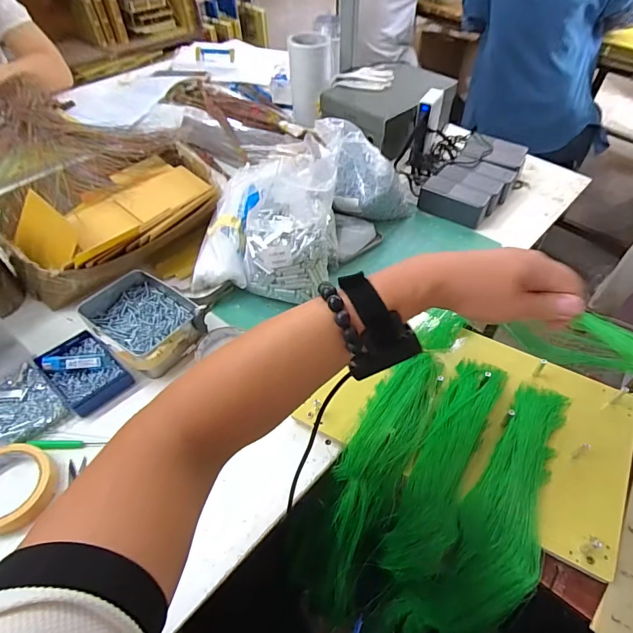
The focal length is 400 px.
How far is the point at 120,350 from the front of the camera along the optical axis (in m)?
0.537

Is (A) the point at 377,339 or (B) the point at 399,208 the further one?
(B) the point at 399,208

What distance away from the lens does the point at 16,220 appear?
70.0 cm

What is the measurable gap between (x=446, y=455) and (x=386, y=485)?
0.080m

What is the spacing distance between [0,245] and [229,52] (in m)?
0.925

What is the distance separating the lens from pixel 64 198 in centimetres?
73.5

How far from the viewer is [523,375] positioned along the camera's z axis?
1.669ft

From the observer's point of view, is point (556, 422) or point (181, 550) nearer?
point (181, 550)

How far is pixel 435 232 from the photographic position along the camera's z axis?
755mm

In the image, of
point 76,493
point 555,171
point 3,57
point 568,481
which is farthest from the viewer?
point 3,57

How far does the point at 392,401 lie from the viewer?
0.458 m

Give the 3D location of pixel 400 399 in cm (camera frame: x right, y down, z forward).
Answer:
(10.3, 10.2, 45.9)

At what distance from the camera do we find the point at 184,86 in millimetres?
1099

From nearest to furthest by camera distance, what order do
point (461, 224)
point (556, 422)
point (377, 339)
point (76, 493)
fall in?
point (76, 493)
point (377, 339)
point (556, 422)
point (461, 224)

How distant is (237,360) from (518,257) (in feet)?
0.754

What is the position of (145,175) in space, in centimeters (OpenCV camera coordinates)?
(-30.3, -24.9, 78.7)

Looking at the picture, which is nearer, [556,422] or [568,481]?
[568,481]

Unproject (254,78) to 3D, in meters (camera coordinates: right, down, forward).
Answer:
(-0.164, -0.661, 1.231)

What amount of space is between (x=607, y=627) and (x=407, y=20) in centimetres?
195.4

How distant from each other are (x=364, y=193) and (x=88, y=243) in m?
0.449

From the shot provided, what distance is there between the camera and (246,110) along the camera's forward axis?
967mm

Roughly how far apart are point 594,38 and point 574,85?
0.561 feet

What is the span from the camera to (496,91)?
4.565ft
